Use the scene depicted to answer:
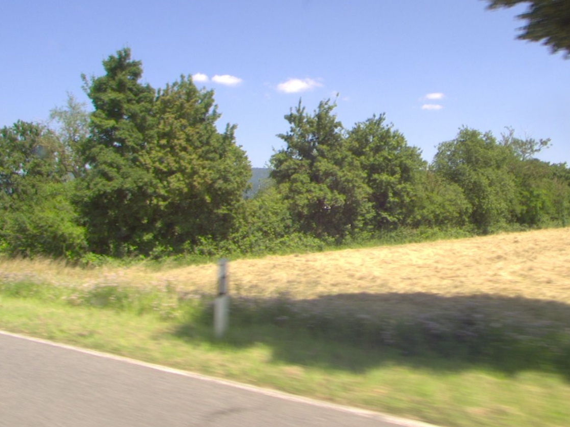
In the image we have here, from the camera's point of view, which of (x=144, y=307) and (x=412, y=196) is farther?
(x=412, y=196)

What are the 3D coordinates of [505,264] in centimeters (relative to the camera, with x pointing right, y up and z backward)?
(1057, -236, -2291)

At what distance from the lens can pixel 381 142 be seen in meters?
41.5

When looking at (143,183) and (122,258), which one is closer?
(143,183)

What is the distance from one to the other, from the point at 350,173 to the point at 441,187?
15.2m

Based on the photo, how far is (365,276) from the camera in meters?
19.9

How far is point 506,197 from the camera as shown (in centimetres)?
5508

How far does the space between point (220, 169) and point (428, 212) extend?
77.2ft

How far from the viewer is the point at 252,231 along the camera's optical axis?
3403 cm

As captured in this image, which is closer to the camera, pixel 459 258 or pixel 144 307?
pixel 144 307

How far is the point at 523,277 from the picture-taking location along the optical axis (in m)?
20.4

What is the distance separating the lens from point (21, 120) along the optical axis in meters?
46.6

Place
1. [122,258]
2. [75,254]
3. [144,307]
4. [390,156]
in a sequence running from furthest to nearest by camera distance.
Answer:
[390,156], [122,258], [75,254], [144,307]

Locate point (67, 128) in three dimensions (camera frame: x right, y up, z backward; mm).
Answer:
(-12414, 4723, -31317)

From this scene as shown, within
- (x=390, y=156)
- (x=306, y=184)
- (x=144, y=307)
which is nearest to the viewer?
(x=144, y=307)

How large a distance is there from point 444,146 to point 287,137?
929 inches

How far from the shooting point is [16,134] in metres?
44.6

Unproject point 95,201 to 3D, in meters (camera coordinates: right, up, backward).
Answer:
(-9.61, 0.56, -27.51)

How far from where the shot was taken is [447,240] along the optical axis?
47584 millimetres

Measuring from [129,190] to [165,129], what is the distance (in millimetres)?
3535

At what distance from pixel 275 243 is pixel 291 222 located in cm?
199

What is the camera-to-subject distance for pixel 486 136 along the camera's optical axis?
52466 millimetres

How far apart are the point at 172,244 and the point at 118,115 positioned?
7380mm
